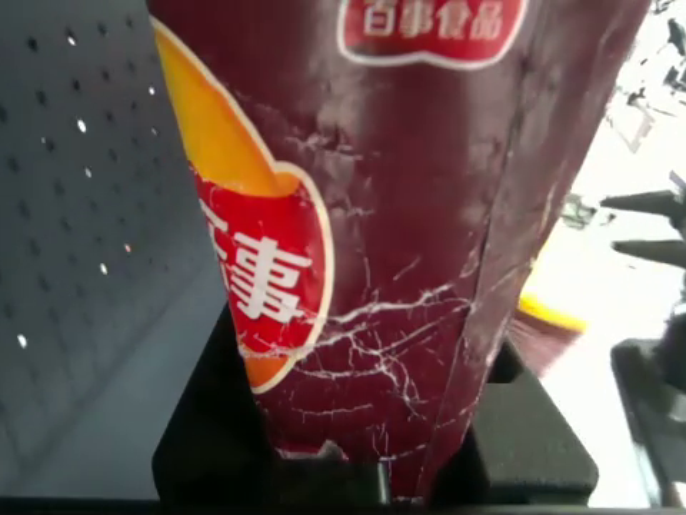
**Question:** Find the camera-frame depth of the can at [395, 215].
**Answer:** 5.2 centimetres

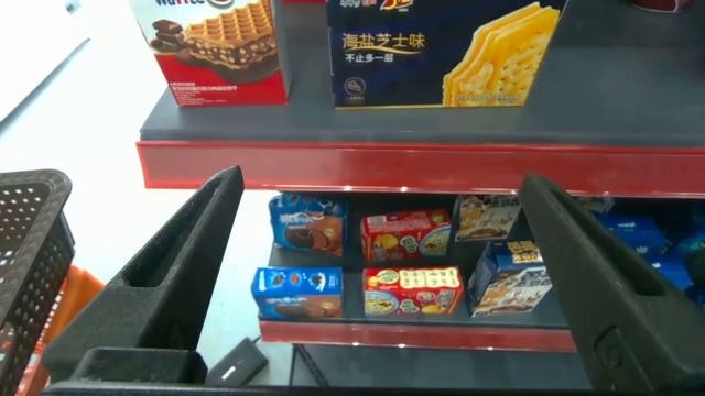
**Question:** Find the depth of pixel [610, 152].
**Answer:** 28.3 centimetres

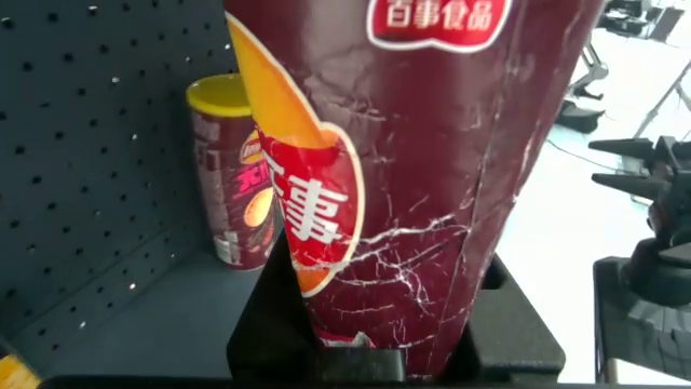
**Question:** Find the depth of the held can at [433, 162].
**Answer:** 5.1 centimetres

